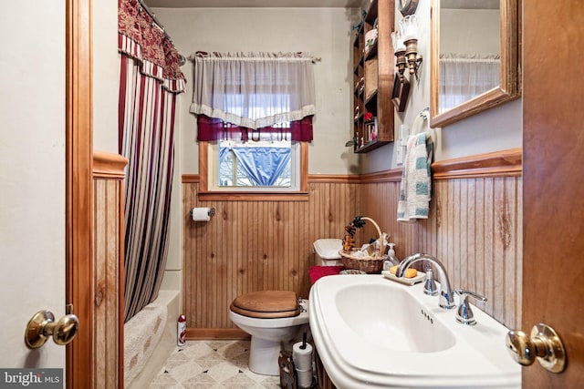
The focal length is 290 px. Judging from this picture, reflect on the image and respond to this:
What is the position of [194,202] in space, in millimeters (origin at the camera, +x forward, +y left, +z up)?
(2322, 774, -65)

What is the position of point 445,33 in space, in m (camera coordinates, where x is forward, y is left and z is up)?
(1.08, -0.57, 0.60)

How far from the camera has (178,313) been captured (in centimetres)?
225

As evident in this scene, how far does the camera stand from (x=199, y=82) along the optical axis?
226 centimetres

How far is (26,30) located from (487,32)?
3.70 feet

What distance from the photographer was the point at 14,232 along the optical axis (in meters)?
0.50

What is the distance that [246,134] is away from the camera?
7.54ft

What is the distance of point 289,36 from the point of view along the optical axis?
2328mm

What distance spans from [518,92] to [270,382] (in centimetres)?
187

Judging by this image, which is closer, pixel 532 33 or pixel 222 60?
pixel 532 33

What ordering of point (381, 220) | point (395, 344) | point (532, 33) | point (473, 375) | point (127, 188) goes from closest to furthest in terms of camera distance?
point (532, 33), point (473, 375), point (395, 344), point (127, 188), point (381, 220)

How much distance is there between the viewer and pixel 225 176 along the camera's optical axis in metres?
2.39

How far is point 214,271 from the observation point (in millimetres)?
2322

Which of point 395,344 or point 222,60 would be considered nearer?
point 395,344

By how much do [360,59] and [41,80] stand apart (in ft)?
6.28

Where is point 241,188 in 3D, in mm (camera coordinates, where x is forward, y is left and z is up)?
(2385, 414, 52)

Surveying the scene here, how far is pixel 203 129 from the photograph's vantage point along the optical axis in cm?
229

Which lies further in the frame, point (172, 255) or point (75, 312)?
point (172, 255)

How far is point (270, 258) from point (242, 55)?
1615 millimetres

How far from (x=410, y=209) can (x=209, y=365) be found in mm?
1675

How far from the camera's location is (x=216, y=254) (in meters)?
2.32

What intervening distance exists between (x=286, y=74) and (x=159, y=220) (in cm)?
143

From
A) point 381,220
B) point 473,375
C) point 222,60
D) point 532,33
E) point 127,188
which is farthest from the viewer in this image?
point 222,60
